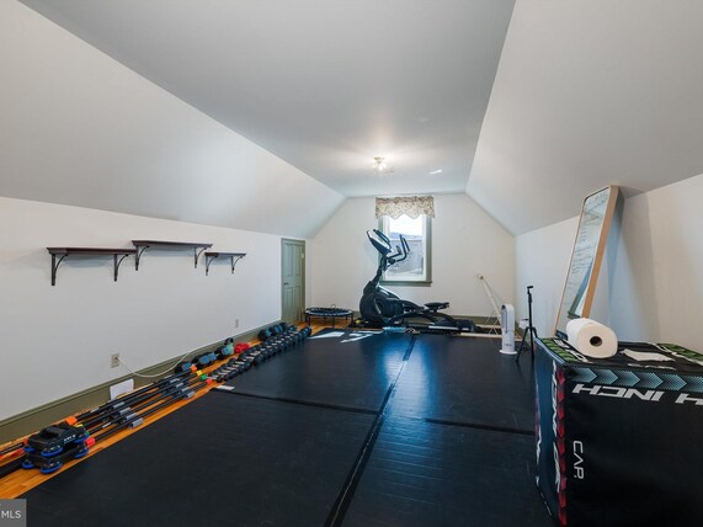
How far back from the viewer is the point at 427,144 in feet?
12.4

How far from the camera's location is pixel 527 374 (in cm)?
337

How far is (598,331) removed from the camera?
156cm

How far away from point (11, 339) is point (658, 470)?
3.78m

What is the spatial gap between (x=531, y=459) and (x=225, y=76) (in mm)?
3265

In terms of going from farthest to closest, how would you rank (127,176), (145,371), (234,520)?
(145,371), (127,176), (234,520)

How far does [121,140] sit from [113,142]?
5 cm

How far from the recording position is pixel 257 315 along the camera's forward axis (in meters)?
5.28

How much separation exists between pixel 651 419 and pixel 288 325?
5.25 m

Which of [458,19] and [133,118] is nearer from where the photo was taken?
[458,19]

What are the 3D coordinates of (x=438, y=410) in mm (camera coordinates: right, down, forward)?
(704, 1204, 2626)

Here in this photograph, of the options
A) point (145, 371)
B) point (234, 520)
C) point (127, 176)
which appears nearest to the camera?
point (234, 520)

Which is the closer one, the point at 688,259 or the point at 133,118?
the point at 688,259

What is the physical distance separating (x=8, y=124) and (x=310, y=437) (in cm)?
283

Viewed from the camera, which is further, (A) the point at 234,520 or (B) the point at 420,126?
(B) the point at 420,126

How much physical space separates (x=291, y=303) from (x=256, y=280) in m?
1.31

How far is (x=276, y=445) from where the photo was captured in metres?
2.14

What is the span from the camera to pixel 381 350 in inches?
170

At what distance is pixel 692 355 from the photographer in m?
1.61

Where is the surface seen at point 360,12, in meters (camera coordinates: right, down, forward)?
(0.04, -1.34, 1.70)

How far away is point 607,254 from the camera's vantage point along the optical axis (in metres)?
2.57

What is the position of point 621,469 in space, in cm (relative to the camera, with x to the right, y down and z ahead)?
(106, 82, 131)

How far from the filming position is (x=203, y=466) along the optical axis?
6.27ft
